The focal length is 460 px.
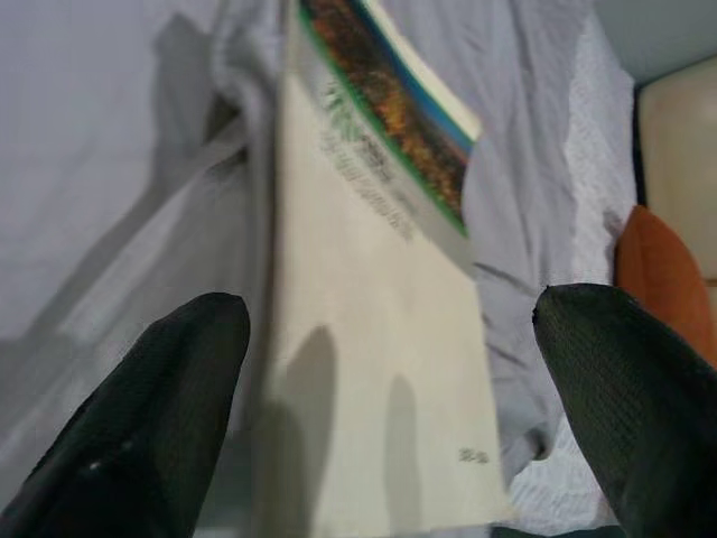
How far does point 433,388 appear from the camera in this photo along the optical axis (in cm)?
20.3

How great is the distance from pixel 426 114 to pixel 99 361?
0.729 ft

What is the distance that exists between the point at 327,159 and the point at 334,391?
86mm

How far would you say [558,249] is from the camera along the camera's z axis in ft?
1.519

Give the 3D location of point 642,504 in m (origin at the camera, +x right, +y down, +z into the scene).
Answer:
(0.041, 0.034, 0.066)

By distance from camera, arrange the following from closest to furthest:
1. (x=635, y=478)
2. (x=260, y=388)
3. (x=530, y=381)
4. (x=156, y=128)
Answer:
1. (x=635, y=478)
2. (x=260, y=388)
3. (x=156, y=128)
4. (x=530, y=381)

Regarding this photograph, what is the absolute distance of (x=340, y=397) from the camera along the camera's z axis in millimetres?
141

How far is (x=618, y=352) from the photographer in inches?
2.83

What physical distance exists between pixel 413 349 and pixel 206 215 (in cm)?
10.3

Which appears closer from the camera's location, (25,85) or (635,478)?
(635,478)

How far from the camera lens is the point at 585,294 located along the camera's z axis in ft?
0.288

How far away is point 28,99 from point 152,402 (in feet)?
0.381

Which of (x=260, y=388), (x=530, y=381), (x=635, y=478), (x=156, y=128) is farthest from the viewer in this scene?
(x=530, y=381)

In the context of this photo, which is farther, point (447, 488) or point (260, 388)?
point (447, 488)

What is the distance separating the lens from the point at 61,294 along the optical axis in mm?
126

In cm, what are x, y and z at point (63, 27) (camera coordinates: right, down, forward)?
(-9.2, -7.5, 13.6)

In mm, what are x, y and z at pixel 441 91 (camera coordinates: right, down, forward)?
(54, -123, 307)

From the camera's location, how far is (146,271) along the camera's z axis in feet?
0.440

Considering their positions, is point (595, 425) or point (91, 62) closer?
point (595, 425)

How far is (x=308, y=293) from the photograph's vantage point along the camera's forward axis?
13.9 cm

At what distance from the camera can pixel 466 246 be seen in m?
0.290

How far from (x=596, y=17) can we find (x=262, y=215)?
3.151ft

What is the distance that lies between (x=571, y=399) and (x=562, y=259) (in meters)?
0.419
